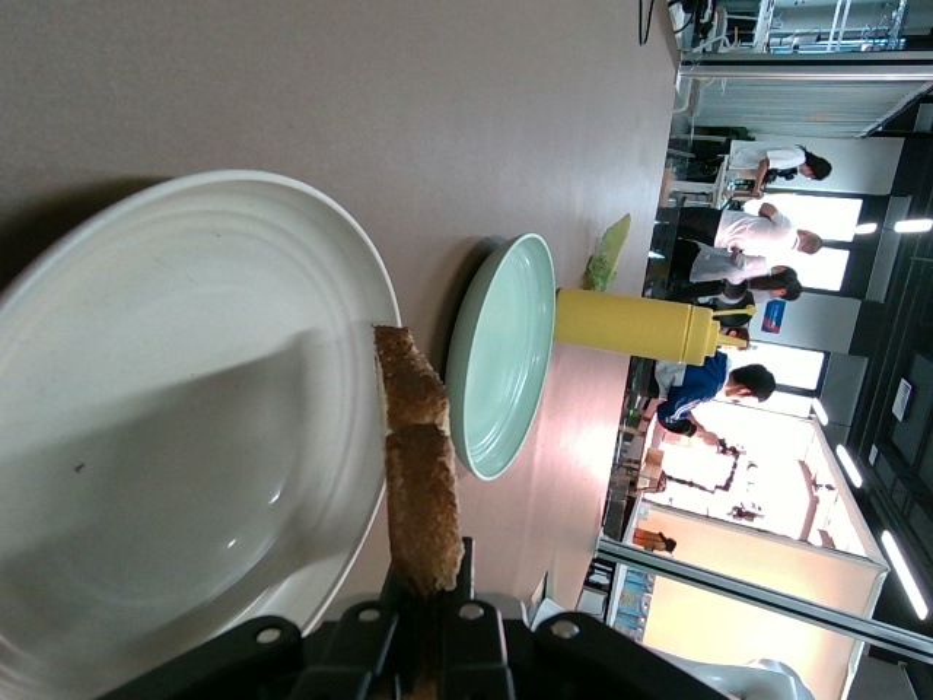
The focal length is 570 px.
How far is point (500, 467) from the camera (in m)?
0.490
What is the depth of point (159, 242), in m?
0.175
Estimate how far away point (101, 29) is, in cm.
15.6
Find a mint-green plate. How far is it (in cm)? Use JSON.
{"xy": [503, 331], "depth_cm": 49.2}
